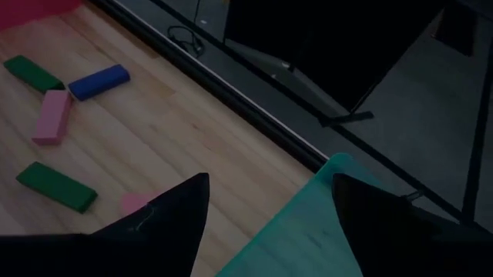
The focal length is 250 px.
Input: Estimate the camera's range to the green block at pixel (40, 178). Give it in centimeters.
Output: Approximately 25.7 centimeters.
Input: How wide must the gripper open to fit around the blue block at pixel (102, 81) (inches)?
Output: Maybe 1.1 inches.
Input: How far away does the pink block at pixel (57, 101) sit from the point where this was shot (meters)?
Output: Somewhere near 0.310 meters.
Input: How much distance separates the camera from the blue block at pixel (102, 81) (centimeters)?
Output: It's roughly 34.2 centimeters from the lens.
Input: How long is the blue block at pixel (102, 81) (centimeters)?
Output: Around 7.6 centimeters, longest side.
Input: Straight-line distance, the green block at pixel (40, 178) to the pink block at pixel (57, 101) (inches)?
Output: approx 4.2 inches
